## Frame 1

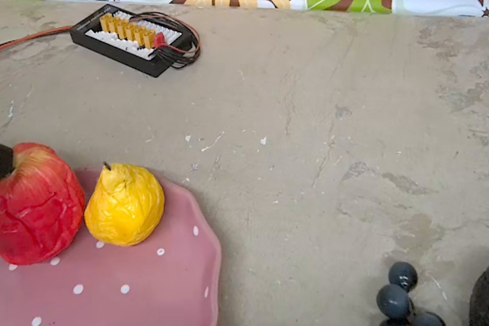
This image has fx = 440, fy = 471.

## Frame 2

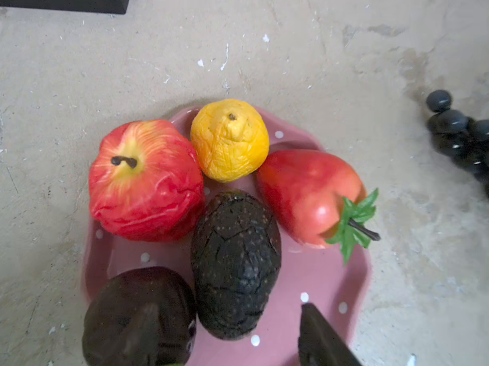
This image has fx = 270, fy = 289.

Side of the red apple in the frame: left.
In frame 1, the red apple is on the left.
